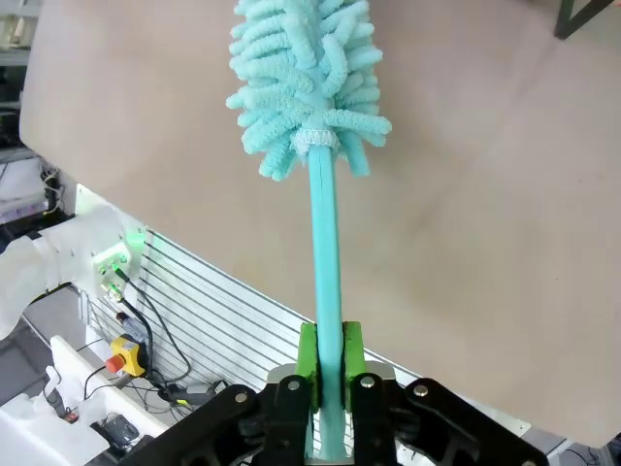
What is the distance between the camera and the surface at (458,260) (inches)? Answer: Looks like 12.7 in.
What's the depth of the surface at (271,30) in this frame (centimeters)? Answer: Roughly 12.2 cm.
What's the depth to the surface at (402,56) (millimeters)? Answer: Estimated at 288 mm.
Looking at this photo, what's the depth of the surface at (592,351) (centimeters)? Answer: 27.7 cm, roughly.
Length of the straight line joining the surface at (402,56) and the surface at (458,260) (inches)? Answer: My estimate is 7.9 in.
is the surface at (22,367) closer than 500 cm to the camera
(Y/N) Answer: Y
